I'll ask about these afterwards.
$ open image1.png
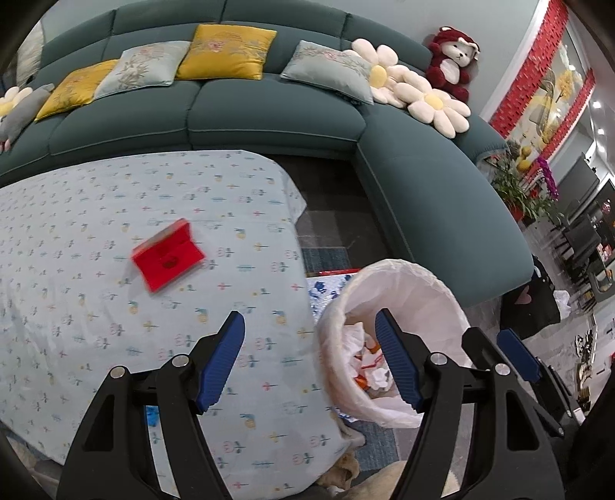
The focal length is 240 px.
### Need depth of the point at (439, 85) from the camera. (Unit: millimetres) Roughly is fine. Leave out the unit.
1179

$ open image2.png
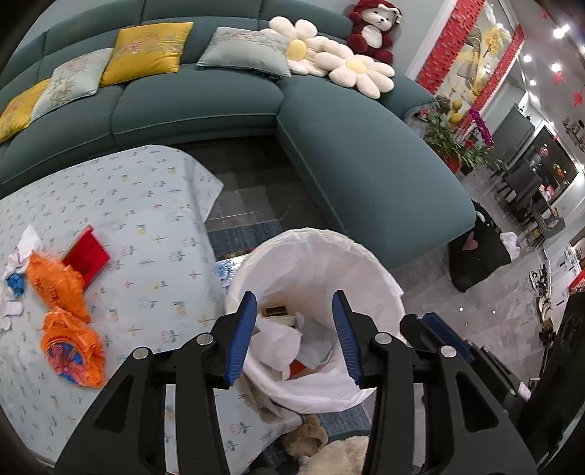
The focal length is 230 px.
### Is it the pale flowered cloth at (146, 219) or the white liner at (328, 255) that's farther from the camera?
white liner

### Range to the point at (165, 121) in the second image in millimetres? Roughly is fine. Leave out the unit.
639

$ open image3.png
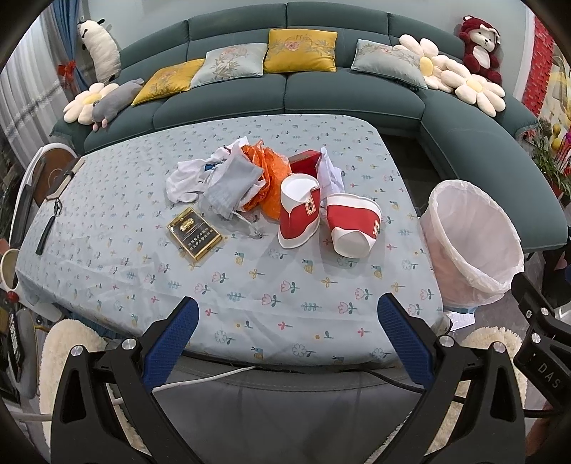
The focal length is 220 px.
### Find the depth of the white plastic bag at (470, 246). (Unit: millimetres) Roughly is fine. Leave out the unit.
398

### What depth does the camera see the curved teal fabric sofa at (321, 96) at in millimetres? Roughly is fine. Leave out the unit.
841

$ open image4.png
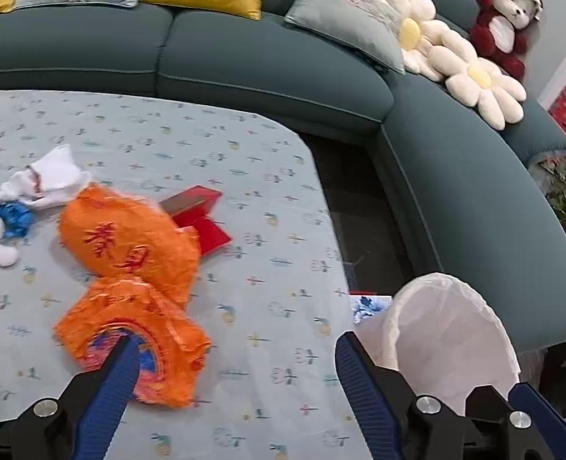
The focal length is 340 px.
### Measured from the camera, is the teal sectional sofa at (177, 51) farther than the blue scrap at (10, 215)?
Yes.

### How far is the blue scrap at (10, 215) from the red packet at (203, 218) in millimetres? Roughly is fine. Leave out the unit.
206

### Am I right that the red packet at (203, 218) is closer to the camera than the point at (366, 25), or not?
Yes.

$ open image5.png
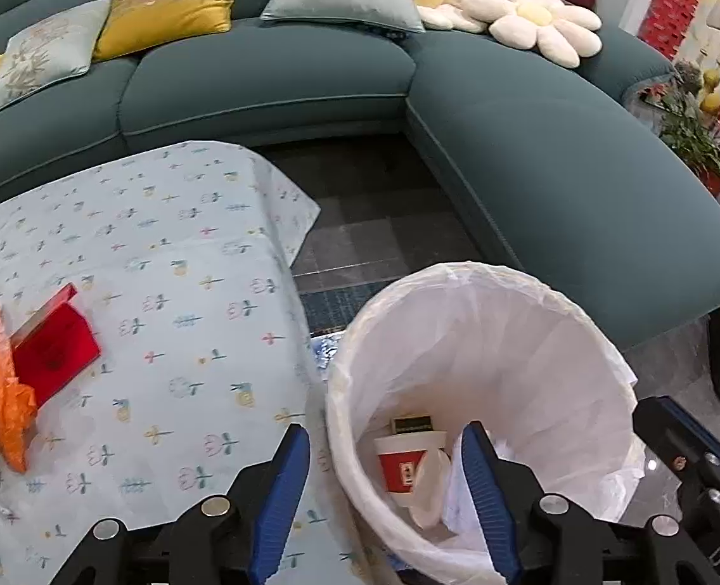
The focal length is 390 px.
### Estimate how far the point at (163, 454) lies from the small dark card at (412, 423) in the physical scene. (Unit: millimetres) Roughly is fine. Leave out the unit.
321

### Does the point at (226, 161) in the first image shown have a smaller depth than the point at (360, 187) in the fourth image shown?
Yes.

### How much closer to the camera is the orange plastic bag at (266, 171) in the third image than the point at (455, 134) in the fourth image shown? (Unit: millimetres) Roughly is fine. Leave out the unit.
609

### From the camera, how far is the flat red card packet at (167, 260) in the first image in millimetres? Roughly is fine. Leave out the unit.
280

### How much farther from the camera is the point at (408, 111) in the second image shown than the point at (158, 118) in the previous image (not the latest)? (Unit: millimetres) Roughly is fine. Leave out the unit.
632

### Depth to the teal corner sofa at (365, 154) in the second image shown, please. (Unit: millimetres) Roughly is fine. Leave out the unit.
645

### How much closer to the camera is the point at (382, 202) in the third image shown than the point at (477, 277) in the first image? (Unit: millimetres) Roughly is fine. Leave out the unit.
181

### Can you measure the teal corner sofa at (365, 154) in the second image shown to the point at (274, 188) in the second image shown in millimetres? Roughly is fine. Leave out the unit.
488

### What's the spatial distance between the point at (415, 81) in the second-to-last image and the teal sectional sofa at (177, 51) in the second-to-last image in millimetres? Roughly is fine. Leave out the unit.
844

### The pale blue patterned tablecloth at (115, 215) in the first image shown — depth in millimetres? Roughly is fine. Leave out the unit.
295

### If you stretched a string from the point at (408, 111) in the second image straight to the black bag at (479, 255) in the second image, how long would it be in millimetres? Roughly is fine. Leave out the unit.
927

